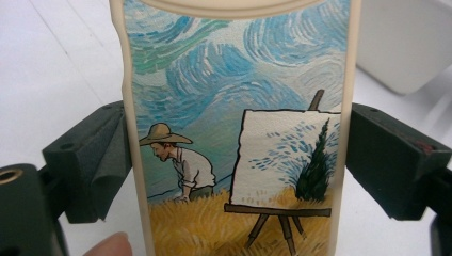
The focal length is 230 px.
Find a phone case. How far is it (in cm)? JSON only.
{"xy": [239, 65], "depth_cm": 7.1}
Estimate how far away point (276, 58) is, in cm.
7.2
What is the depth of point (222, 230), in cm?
8.5
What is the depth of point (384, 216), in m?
0.174
